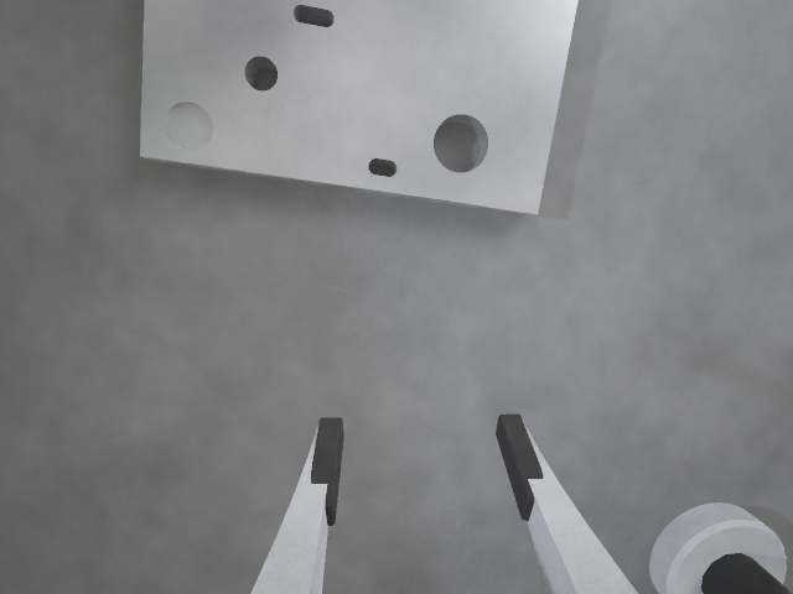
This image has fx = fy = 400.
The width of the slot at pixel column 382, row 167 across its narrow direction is 0.9 cm.
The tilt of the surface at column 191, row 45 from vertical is 90°.
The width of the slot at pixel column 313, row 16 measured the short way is 0.8 cm.
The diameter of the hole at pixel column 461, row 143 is 3.0 cm.
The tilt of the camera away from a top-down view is 11°.
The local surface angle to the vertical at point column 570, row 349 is 90°.
